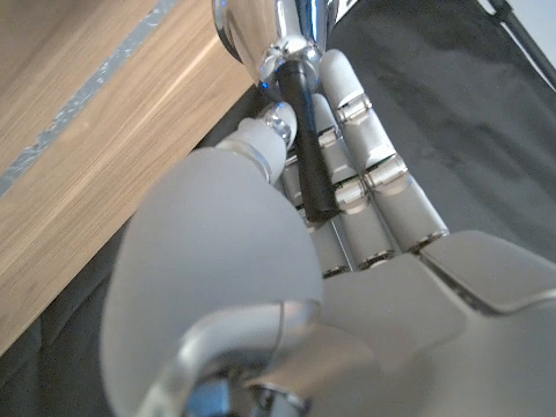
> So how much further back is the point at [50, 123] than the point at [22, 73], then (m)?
0.05 m
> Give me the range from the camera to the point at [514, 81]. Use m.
0.49 m
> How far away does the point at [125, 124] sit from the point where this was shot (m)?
0.40 m
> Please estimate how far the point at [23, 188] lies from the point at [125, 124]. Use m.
0.14 m
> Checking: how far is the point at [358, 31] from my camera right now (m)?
0.54 m
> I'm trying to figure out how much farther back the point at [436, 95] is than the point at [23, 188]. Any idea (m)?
0.16 m
